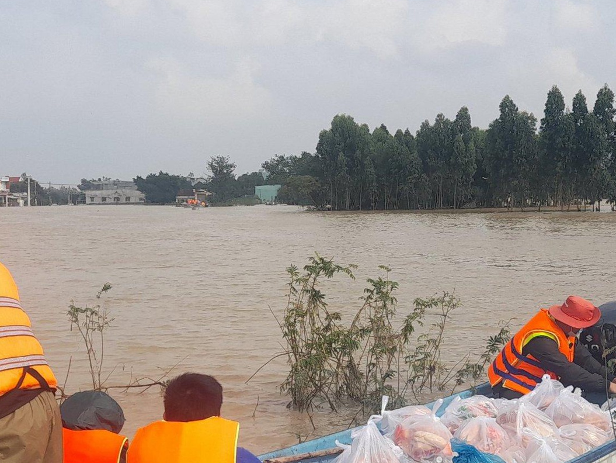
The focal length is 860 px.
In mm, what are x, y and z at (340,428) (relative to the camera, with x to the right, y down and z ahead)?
(277, 1701, 7264)

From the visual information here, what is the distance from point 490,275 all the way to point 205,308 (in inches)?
282

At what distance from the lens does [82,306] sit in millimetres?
14902

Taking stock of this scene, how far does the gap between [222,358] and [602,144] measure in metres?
43.2

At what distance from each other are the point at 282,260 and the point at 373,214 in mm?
31354

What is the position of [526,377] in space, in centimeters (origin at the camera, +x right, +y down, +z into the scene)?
(161, 107, 616)

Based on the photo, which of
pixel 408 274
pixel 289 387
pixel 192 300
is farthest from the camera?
pixel 408 274

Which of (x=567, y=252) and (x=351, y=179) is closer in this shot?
(x=567, y=252)

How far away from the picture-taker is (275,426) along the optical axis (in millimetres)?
7405

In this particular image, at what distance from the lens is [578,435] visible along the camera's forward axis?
5.33m

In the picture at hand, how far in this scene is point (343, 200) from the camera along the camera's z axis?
211ft

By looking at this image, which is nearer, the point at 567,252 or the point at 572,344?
the point at 572,344

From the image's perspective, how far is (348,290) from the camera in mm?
16492

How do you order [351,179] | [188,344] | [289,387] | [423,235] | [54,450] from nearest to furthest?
[54,450], [289,387], [188,344], [423,235], [351,179]

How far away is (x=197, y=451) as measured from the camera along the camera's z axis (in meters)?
3.02

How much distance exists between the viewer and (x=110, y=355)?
1046 centimetres

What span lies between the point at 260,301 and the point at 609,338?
9.23 meters

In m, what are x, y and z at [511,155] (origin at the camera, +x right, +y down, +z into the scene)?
(12.58, -4.68, 52.97)

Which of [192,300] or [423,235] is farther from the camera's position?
[423,235]

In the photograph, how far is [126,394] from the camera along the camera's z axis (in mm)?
8540

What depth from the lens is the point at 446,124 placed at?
56304 mm

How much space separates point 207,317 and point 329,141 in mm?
49424

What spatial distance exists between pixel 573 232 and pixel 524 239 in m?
4.27
